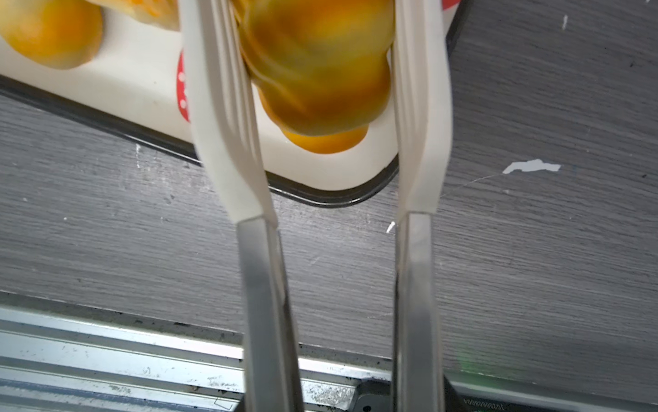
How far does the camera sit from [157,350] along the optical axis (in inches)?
9.00

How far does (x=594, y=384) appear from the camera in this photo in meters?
0.23

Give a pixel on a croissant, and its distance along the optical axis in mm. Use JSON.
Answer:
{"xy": [311, 39], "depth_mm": 88}

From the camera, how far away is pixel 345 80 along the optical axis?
0.10 meters

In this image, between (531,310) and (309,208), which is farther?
(531,310)

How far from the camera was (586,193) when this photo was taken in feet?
0.59

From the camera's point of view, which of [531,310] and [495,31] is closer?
[495,31]

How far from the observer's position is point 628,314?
8.31 inches

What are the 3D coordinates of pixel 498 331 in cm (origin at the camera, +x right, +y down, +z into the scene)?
(12.4, 8.6, 21.9)

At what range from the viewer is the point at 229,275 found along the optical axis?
206 mm

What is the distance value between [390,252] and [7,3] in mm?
204

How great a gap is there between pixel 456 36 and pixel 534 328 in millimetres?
198

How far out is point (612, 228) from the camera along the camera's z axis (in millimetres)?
188

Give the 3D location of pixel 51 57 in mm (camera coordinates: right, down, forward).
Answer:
(-117, -59, 138)

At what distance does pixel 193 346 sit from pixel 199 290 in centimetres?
4.4

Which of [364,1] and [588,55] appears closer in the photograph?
[364,1]

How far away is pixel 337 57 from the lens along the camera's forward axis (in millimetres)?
90

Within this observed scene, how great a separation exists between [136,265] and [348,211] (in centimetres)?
13.8
